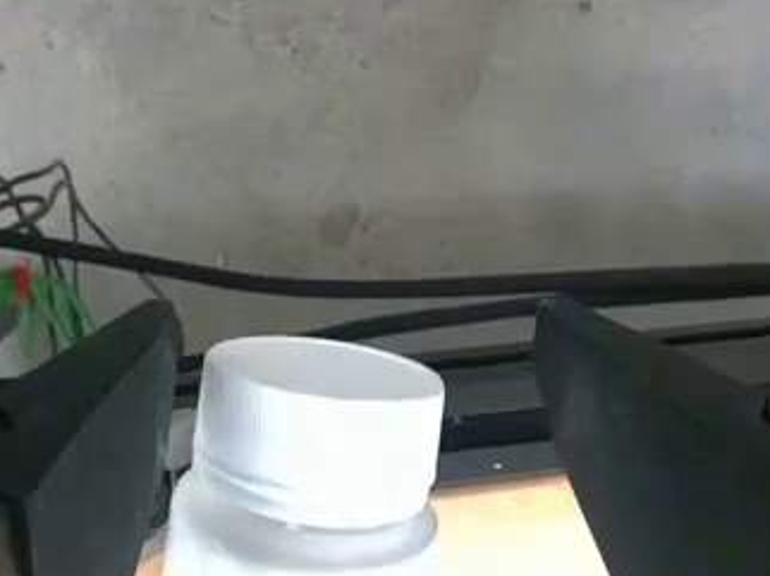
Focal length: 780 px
In gripper coordinates, the offset from the fingertips to the white bottle seen at (297, 558) is 0 inches left, 1 inch down and 0 inches back.
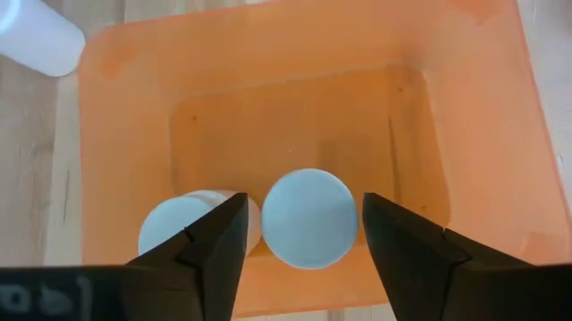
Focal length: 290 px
In gripper coordinates, the offset from the fingertips to the orange basket seen at (374, 90) is 2 inches right, 1 inch up and 4 inches forward.
